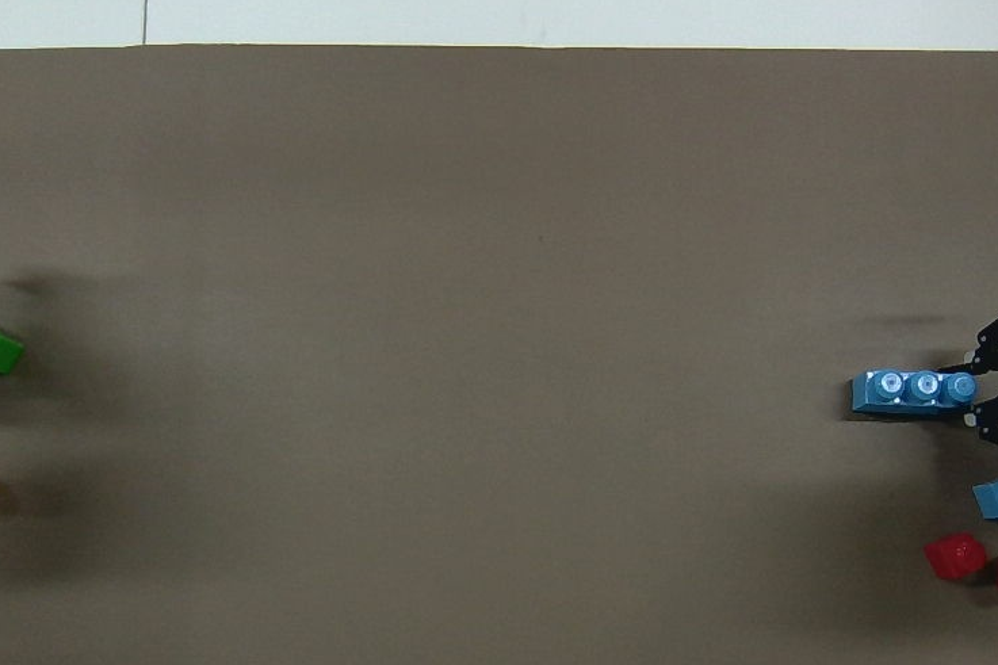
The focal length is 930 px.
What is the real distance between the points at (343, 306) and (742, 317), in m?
0.378
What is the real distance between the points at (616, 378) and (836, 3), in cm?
43.2
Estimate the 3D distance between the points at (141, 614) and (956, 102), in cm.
90.4
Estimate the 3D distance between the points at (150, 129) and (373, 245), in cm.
24.3
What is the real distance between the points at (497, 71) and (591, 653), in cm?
55.9
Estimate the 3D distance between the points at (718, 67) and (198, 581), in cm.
69.0
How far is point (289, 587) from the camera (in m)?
0.845
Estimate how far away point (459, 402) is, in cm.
86.8
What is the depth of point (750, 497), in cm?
85.2
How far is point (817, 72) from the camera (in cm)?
89.9
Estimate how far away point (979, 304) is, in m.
0.876
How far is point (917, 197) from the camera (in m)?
0.883
